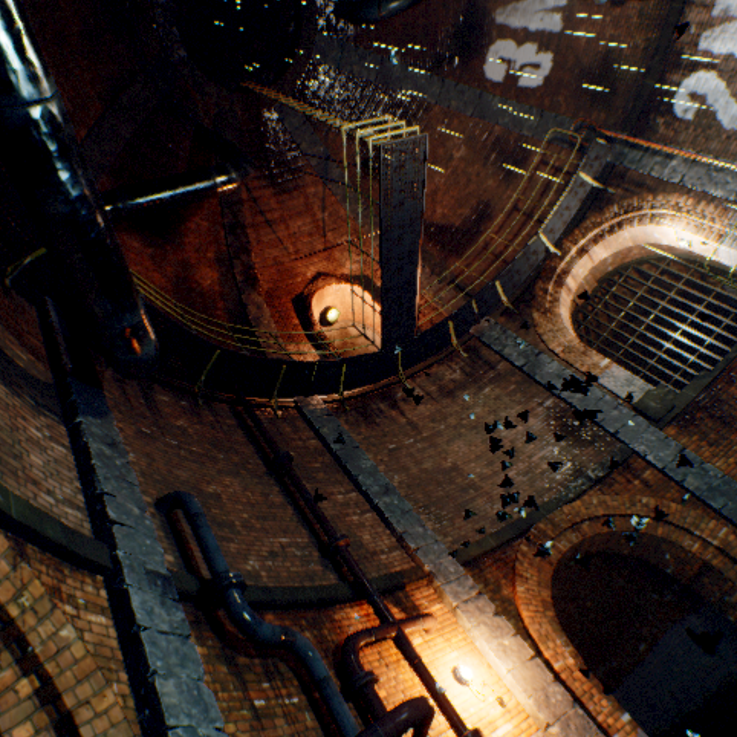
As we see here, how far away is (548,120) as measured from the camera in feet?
45.5

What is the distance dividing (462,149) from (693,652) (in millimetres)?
14352

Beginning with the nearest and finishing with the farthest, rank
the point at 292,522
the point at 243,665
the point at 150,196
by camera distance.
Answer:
the point at 243,665
the point at 292,522
the point at 150,196

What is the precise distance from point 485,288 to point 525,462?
15.4 feet

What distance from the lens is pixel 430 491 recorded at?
9950 millimetres

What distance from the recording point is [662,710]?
12.0 meters

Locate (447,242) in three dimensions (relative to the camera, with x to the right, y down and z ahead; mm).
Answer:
(2377, -3777, 15305)

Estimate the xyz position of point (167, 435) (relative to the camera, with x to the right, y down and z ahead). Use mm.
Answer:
(-3165, 1063, 7556)

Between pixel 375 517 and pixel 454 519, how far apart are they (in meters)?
1.67

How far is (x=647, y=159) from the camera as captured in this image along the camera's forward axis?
1215 centimetres

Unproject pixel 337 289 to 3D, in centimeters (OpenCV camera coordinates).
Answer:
(-96, -232, 1499)

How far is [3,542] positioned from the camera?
283 centimetres

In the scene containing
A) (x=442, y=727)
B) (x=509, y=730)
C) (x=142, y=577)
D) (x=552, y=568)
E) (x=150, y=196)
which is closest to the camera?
(x=142, y=577)

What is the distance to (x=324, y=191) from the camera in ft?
51.2

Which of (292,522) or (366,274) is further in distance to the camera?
(366,274)

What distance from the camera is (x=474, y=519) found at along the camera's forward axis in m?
9.51

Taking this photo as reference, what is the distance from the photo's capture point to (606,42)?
12696mm

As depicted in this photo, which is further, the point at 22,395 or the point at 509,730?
the point at 509,730

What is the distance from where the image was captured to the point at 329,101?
15399mm

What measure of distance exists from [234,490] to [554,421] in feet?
24.4

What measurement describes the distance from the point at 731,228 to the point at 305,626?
1068 cm

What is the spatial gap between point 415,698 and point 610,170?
42.8 feet

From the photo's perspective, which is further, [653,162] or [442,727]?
[653,162]
